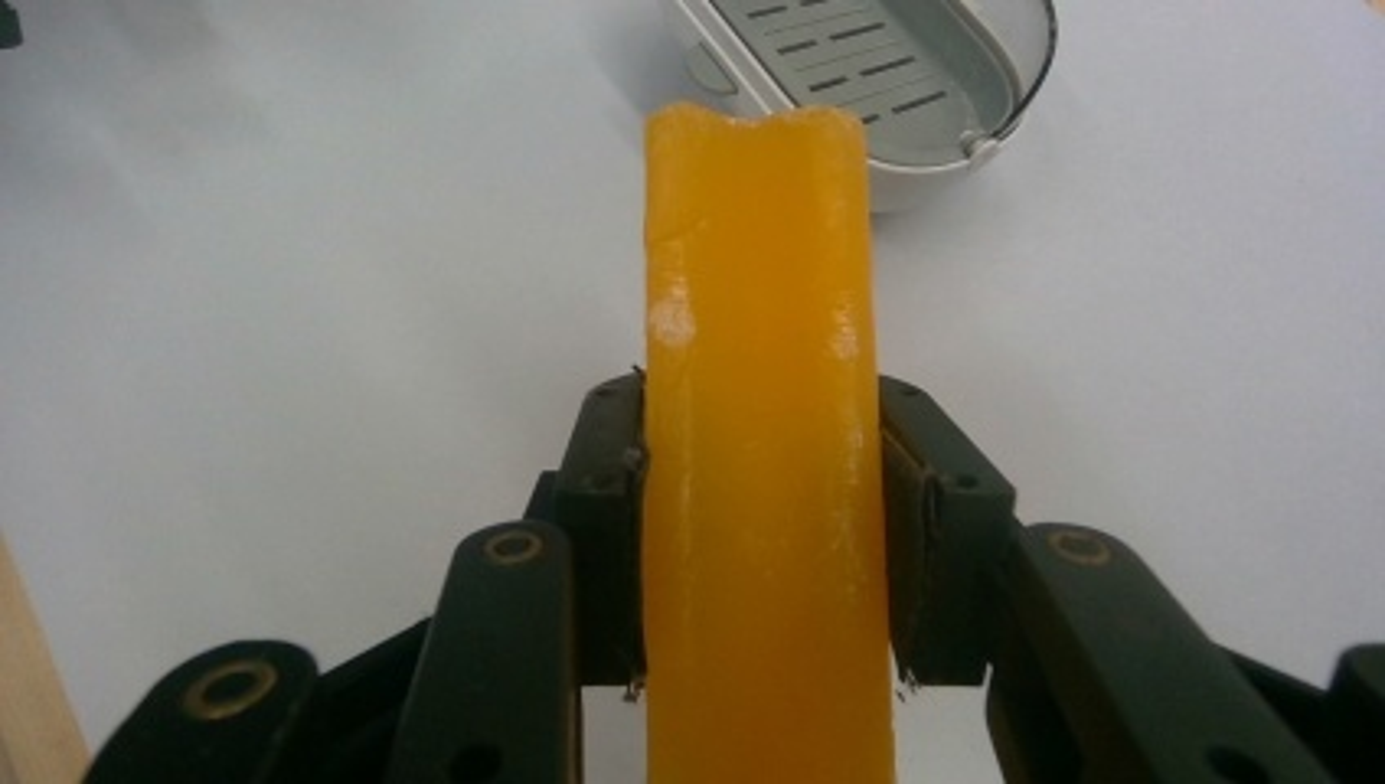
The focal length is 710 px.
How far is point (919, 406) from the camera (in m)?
0.093
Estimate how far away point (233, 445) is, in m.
0.219
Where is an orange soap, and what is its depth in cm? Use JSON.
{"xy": [765, 615], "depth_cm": 8.2}
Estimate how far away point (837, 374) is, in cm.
8.7
